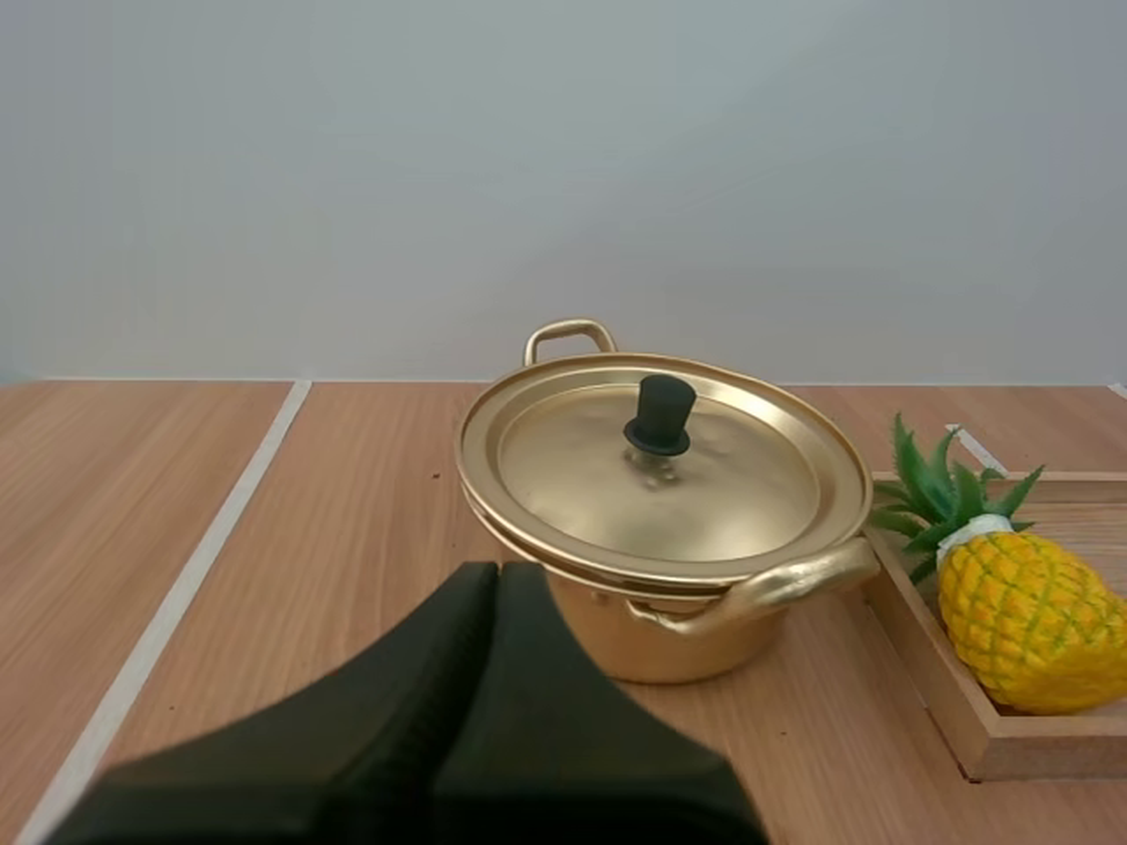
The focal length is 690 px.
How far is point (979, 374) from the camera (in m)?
0.518
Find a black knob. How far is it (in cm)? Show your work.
Location: (664, 412)
Endpoints: (653, 453), (668, 375)
Size in the image = √((668 - 653)² + (453 - 375)²) = 79 px
True size ≈ 3.2 cm
Depth = focal length × true size / size in the image = 690 × 3.2 / 79 = 27.9 cm
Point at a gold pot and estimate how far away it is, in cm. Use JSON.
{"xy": [661, 527], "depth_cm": 24.6}
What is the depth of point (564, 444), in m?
0.288
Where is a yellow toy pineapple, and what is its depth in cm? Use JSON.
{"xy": [1022, 608], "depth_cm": 23.7}
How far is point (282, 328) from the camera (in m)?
0.467
